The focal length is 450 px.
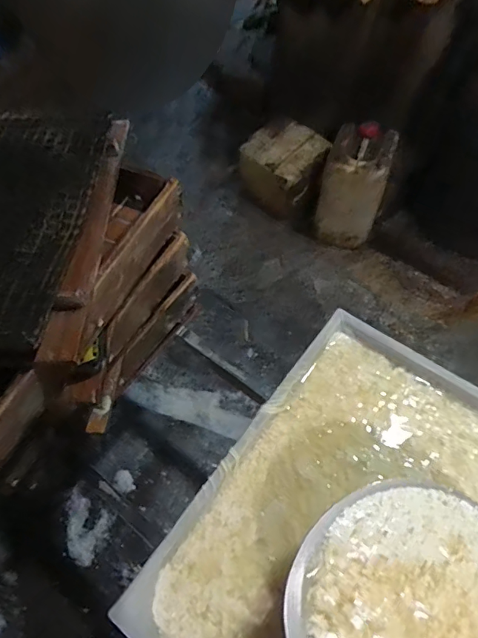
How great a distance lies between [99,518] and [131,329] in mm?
767

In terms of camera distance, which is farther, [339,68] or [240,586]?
[339,68]

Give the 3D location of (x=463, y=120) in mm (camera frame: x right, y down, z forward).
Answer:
(865, -764, 1748)

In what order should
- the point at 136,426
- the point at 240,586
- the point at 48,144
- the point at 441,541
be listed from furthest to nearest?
the point at 136,426 → the point at 48,144 → the point at 240,586 → the point at 441,541

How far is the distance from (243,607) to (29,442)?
387 millimetres

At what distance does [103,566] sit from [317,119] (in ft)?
5.96

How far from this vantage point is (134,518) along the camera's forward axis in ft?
4.36

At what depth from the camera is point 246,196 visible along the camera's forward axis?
191.2 cm

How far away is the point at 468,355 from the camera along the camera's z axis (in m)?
1.58

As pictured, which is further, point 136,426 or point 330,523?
point 136,426

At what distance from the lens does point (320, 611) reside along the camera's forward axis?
504 millimetres

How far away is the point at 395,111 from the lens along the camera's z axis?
1.86 m

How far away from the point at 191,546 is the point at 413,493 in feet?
0.98

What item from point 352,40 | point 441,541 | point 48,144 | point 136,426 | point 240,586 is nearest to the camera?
point 441,541

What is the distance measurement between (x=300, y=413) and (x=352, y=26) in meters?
1.62

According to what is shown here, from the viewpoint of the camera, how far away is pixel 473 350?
1.60 meters

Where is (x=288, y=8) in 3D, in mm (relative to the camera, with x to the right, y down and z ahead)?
(178, -1117, 1629)

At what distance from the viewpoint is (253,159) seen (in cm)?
186.7

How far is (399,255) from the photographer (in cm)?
180.8

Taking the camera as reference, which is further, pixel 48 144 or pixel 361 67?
pixel 361 67

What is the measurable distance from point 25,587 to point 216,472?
3.227 feet

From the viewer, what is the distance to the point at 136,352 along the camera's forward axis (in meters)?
0.92

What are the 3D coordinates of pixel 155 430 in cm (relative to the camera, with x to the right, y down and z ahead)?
(-27.1, 36.2, 144.0)
